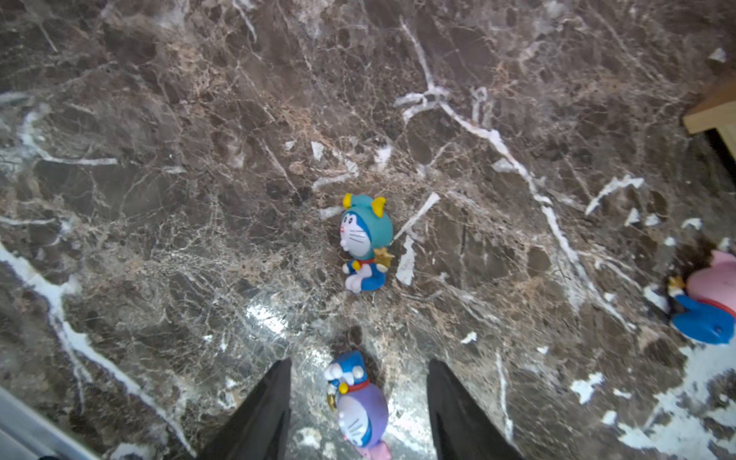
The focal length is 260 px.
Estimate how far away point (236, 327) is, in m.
0.15
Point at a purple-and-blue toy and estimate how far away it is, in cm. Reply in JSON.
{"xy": [356, 398], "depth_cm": 13.4}
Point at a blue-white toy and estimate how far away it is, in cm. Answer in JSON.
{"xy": [366, 227], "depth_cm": 12.9}
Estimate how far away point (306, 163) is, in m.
0.15
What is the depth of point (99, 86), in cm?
15.1
